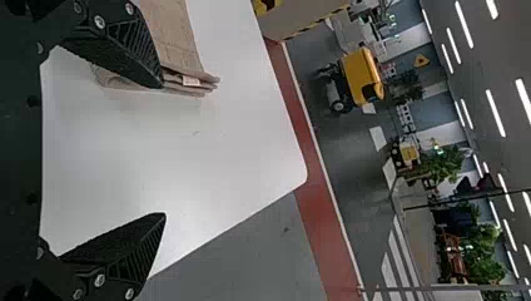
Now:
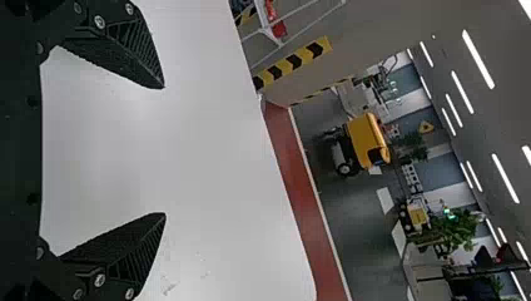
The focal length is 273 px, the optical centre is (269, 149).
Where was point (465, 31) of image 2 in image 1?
out of view
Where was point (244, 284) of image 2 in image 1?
[249, 149]
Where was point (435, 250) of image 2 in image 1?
[423, 184]
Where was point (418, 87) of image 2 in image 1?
[420, 21]
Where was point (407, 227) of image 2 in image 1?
[398, 163]
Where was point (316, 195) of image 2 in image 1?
[311, 132]
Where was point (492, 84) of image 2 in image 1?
[496, 14]
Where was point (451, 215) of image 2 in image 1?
[440, 150]
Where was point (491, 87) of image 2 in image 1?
[494, 16]
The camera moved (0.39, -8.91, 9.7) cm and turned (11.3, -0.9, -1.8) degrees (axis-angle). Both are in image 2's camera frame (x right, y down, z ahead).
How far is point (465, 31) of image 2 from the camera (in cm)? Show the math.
Same point in image 1: out of view, so can't triangulate
Depth ≈ 517.5 cm
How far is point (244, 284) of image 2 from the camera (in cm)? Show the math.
Same point in image 1: (249, 149)
Lens distortion: small
With the camera's turn undone = (249, 149) rotated by (-11.3, 0.9, 1.8) degrees = (252, 203)
Parallax in y = 203 - 284 = -81 px
Pixels from centre = 203 - 149 = 54 px
Depth = (focal length * move down - pixels from centre * move ahead) / parallax = (273 * (-8.91) - 54 * 9.7) / (-81) = (-2432.43 - 523.8) / (-81) = -2956.23 / (-81) = 36.5 cm
